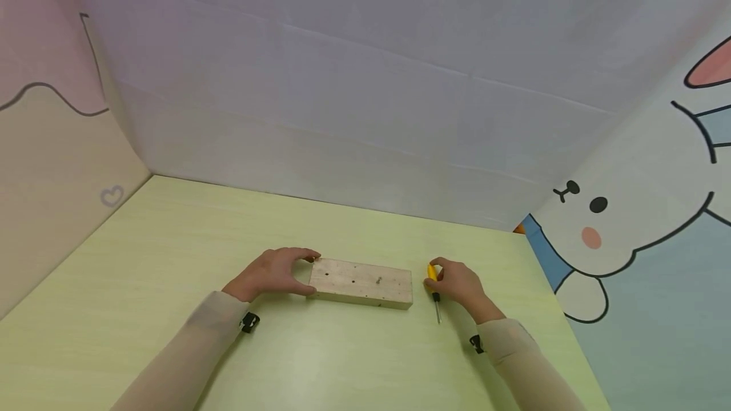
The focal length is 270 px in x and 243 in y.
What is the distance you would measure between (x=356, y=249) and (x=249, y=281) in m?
0.234

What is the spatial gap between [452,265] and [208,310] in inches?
16.41

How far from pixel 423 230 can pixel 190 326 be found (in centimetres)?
52.2

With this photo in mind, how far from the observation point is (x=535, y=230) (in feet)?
2.355

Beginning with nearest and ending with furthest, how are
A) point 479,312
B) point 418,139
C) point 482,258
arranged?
point 479,312
point 418,139
point 482,258

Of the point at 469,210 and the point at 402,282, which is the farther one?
the point at 469,210

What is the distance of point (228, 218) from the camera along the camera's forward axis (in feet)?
1.963

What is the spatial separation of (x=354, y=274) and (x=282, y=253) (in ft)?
0.478

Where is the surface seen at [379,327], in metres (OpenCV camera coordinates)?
(0.022, 0.243, 0.488)

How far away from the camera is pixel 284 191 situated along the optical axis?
0.663 meters

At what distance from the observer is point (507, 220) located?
74.6 cm

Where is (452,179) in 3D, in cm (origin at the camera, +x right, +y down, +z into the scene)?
(20.1, -6.7, 64.4)

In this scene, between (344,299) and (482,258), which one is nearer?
(344,299)

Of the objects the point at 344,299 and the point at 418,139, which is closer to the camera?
the point at 344,299

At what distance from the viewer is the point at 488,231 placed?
0.757 m

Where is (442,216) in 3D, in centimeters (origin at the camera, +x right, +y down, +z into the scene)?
(20.3, 3.5, 73.4)

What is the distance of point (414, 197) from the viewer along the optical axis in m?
0.679

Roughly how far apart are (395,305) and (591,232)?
1.450 feet

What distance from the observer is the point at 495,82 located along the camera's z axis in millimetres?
483

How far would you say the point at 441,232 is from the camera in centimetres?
70.6

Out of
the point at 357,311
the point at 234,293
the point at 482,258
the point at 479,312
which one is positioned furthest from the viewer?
the point at 482,258

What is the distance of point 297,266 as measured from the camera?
1.858 feet

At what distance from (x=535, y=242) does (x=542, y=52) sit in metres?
0.495
